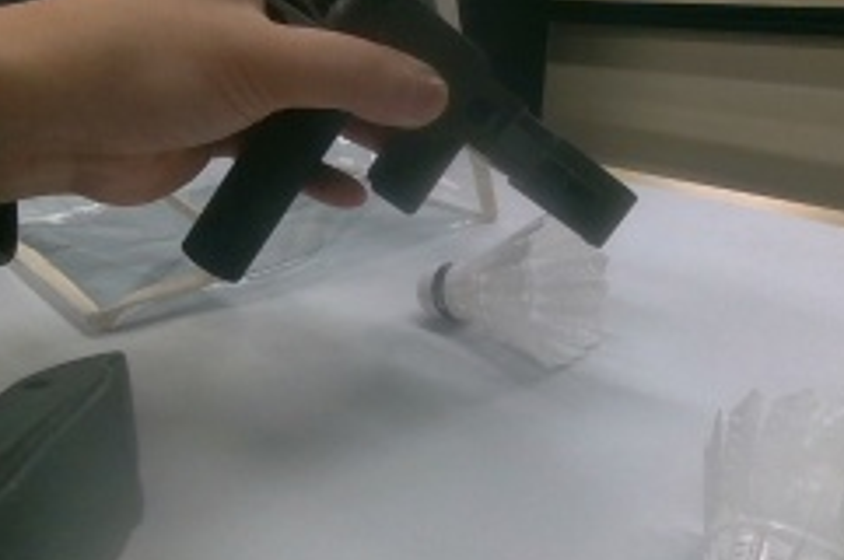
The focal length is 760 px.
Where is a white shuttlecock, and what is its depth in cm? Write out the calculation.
Pixel: (530, 285)
Endpoints: (467, 256), (601, 317)
Size in pixels = √((601 − 467)² + (317 − 256)²) = 147 px
Real size ≈ 6.4 cm
Depth = focal length × real size / size in pixels = 760 × 6.4 / 147 = 33.1 cm
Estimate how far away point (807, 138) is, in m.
1.408
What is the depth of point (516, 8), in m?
1.255
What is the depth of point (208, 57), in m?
0.205
